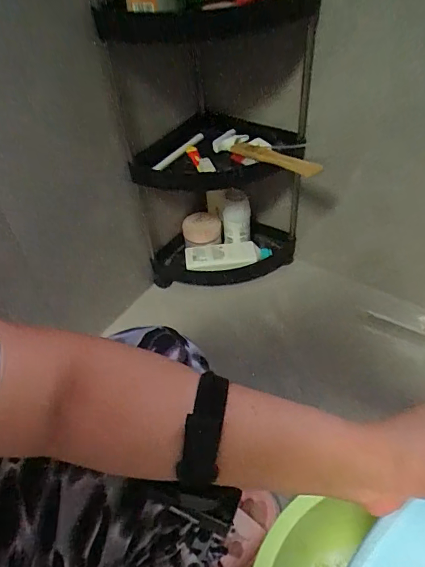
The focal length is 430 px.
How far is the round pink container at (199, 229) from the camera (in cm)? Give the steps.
Edge pixels: (181, 228), (221, 228)
True size ≈ 9.5 cm
Size in the image = 221 − 181 = 40 px
Distance = focal length × true size / size in the image = 430 × 9.5 / 40 = 102.1 cm
